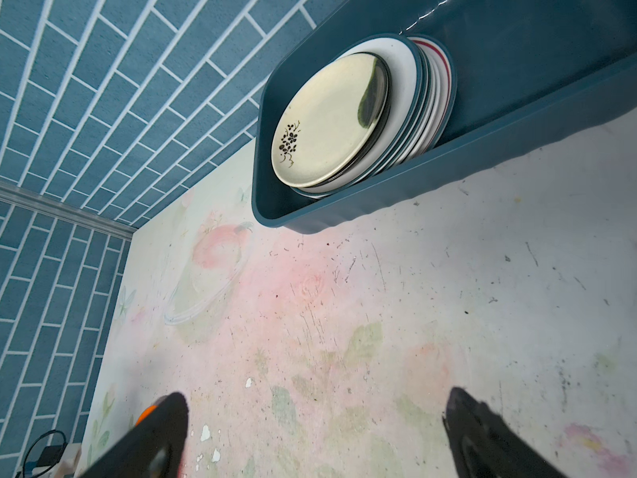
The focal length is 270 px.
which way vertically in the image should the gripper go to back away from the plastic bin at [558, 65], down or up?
Down.

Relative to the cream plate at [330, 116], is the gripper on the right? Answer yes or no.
No.

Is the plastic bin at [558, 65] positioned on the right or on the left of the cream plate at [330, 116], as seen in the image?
Right.

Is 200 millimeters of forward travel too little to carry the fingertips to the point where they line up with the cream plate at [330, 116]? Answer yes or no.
Yes.

